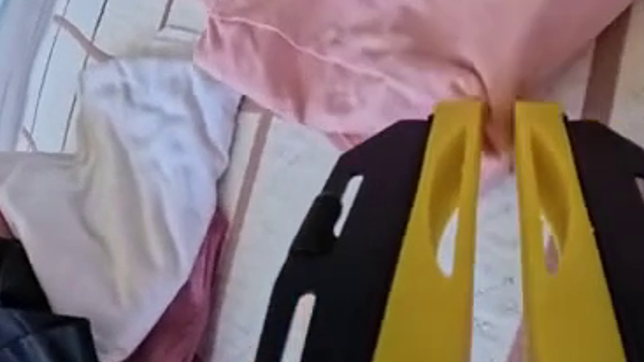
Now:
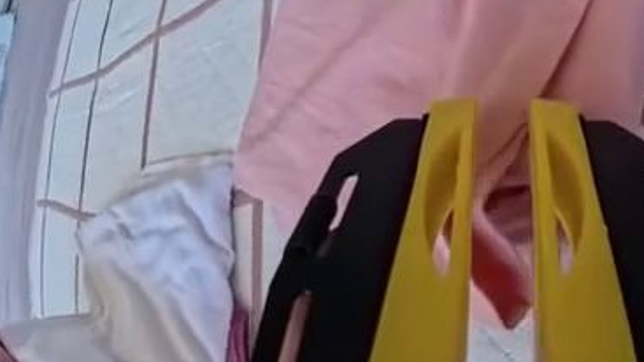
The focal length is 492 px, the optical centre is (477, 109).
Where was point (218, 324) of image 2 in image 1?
[195, 229]
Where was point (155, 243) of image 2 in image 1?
[153, 121]
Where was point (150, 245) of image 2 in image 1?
[147, 121]
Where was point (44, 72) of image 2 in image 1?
out of view
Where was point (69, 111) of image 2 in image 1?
out of view
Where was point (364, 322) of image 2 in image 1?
on the gripper
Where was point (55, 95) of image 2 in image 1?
out of view
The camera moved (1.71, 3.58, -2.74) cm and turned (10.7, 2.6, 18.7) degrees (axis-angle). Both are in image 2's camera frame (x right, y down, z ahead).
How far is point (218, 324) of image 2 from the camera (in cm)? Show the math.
In image 1: (195, 229)
Lens distortion: too large to triangulate
Depth by eye ≈ 24.9 cm
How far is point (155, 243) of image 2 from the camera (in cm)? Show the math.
In image 1: (153, 121)
Lens distortion: too large to triangulate
Depth by eye ≈ 28.1 cm
